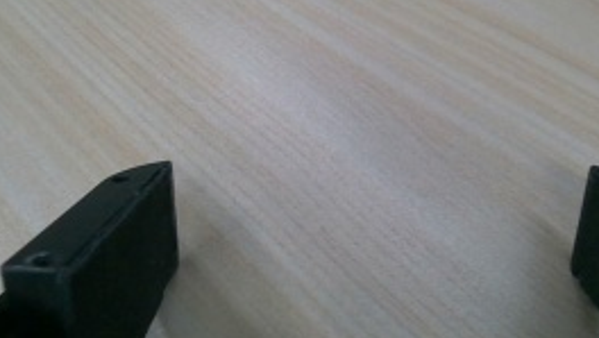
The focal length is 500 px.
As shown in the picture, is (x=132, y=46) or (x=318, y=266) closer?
(x=318, y=266)

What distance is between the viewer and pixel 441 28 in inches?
5.12

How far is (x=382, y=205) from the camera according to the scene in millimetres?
108

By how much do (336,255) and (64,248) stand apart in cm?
5.9

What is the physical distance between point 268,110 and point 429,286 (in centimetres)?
5.5

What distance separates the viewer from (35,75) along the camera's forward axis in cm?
12.9

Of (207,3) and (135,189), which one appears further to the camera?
(207,3)

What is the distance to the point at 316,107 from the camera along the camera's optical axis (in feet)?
0.40

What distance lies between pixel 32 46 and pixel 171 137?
0.05m

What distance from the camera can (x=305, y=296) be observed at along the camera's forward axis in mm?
101

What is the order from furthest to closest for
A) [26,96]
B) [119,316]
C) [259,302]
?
[26,96]
[259,302]
[119,316]

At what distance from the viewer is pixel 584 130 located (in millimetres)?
114

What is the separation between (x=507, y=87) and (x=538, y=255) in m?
0.04

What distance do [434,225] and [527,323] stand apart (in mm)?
26

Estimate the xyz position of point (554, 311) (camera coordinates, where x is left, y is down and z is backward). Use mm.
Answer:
(-51, 29, -97)

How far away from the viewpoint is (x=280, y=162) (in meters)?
0.11

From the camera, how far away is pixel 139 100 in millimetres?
124

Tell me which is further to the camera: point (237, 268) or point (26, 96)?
point (26, 96)

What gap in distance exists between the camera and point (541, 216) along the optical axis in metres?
0.11

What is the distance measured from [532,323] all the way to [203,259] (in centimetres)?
6.8

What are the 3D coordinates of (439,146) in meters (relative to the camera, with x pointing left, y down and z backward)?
(-0.033, -0.005, -0.114)

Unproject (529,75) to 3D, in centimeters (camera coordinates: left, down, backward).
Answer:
(-5.9, -2.4, -12.2)

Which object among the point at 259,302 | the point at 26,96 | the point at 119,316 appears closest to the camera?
the point at 119,316
